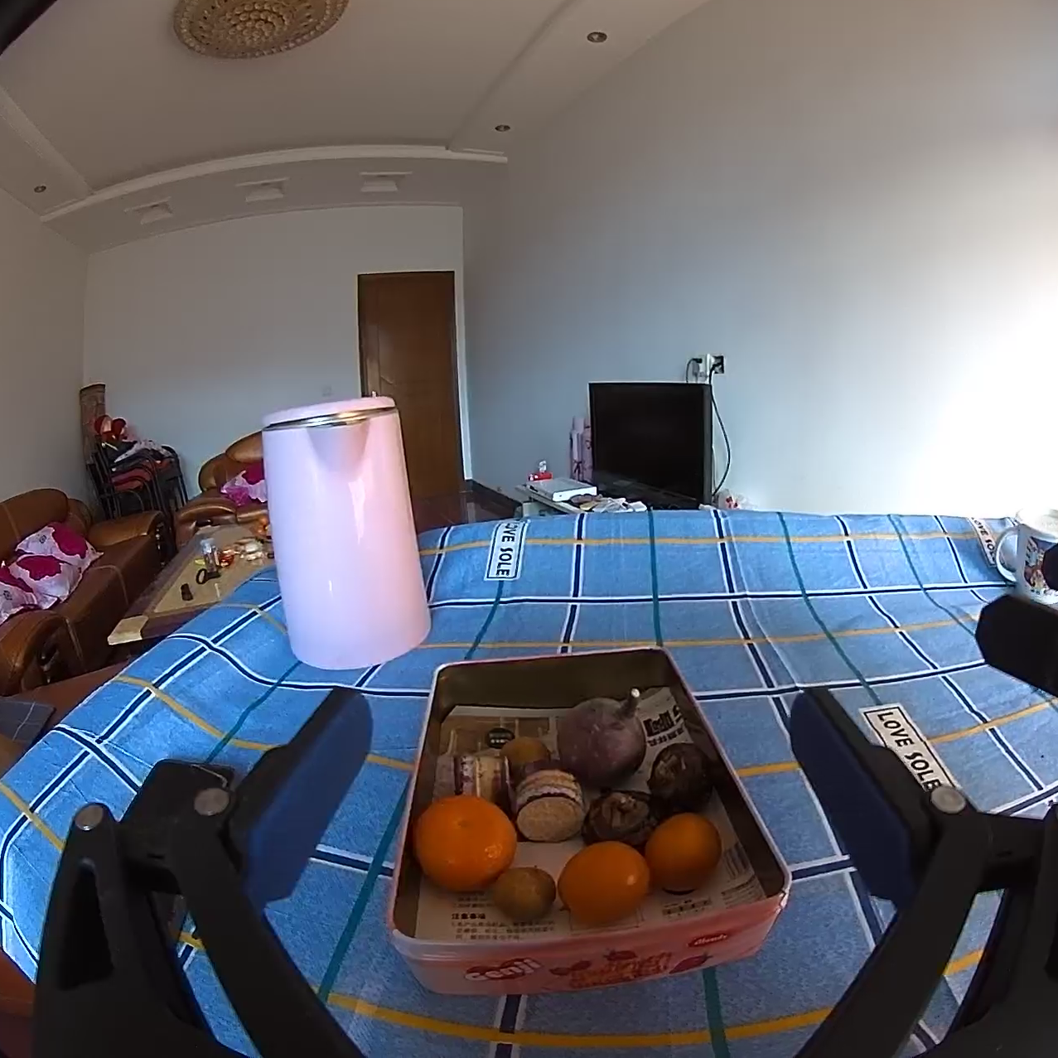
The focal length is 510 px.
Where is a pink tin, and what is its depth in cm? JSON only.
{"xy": [603, 954], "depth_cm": 13.4}
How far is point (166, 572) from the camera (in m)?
1.480
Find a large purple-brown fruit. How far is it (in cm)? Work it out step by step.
Position in the image: (599, 738)
Endpoints: (557, 749), (645, 734)
Apparent span = √((645 - 557)² + (749 - 734)²) = 89 px
True span ≈ 4.7 cm
Depth = focal length · true span / apparent span = 510 · 4.7 / 89 = 26.9 cm
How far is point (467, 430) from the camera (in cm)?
448.6
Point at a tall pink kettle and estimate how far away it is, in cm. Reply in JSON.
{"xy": [336, 480], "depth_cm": 34.8}
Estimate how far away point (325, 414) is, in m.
0.333
